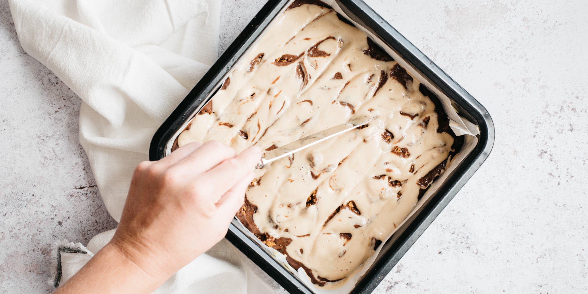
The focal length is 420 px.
**Question:** At what distance from the camera does the metal spatula appear in mm? Just the number.
**Answer:** 390

